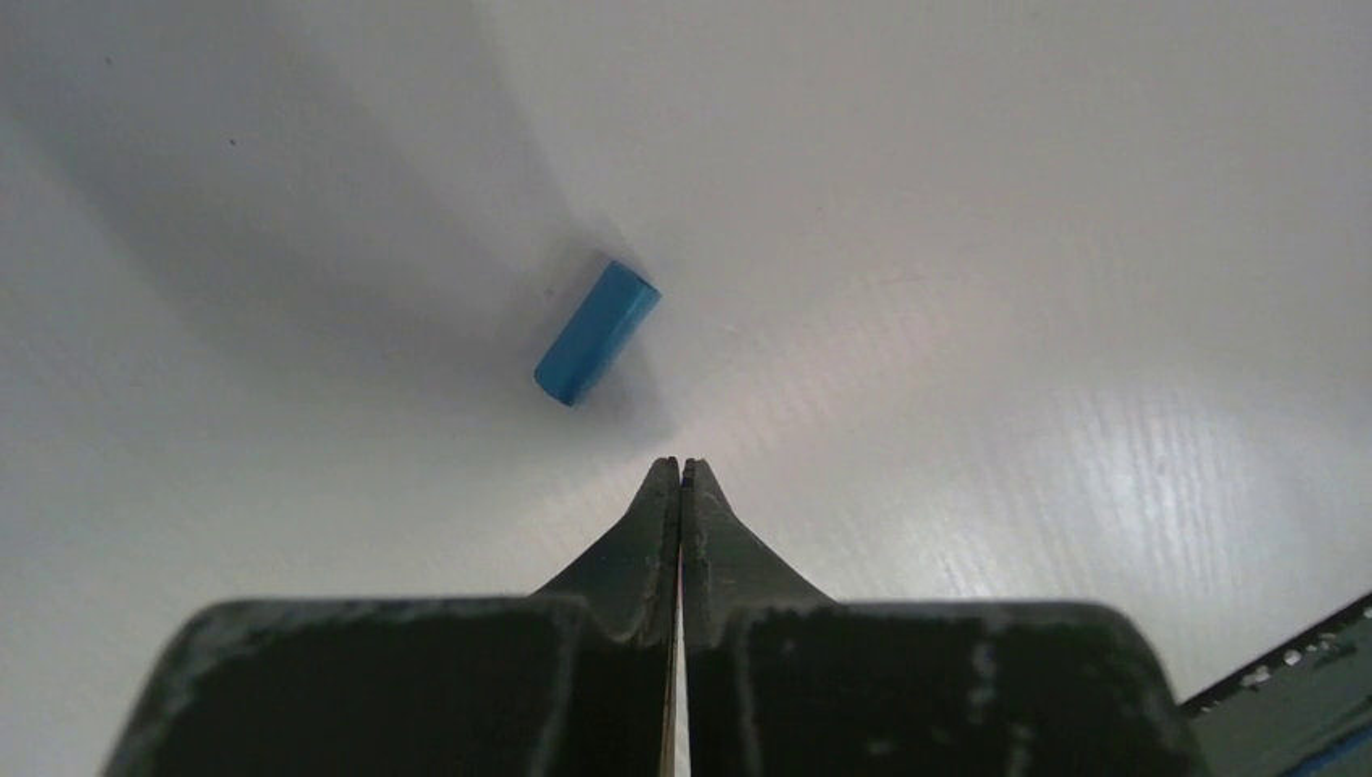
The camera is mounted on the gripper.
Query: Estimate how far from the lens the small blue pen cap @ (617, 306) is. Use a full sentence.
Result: From the lens, the small blue pen cap @ (617, 306) is about 14 centimeters away.
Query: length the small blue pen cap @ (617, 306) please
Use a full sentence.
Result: The longest visible dimension of the small blue pen cap @ (617, 306) is 3 centimeters.
